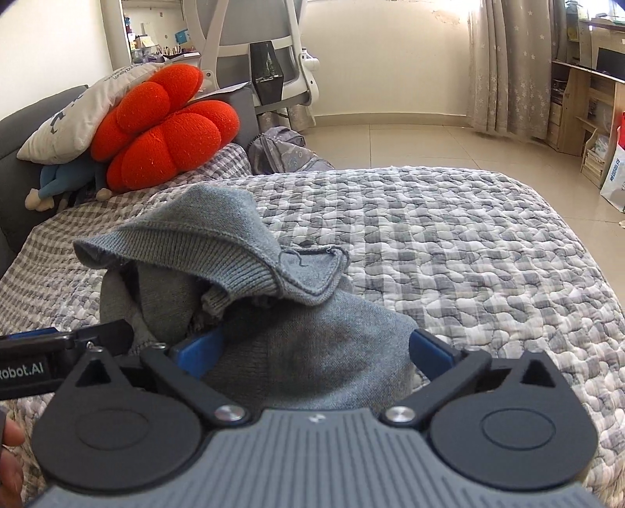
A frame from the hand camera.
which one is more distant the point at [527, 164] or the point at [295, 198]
point at [527, 164]
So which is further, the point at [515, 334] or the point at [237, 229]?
point at [515, 334]
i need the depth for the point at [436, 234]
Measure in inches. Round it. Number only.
11
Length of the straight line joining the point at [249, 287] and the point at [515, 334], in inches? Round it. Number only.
8
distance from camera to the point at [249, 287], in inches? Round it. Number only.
5
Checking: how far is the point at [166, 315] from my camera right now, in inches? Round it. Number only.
5
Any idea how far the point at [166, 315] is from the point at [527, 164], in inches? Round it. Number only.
75
